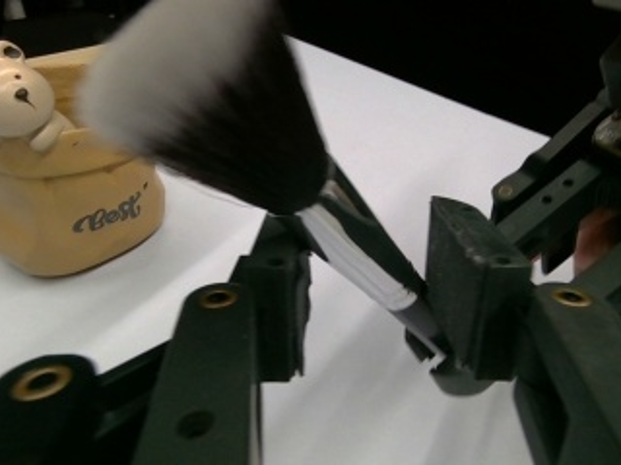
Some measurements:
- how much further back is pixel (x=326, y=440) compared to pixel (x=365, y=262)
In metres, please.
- around 0.062 meters
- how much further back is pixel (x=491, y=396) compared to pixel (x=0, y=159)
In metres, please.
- around 0.026 meters
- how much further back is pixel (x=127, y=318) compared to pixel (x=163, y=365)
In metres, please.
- around 0.141 meters
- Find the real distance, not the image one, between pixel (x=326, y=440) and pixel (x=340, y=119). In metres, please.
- around 0.295 meters
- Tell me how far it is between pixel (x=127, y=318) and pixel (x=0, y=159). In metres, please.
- around 0.083 meters
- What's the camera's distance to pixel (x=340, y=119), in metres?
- around 0.395 meters
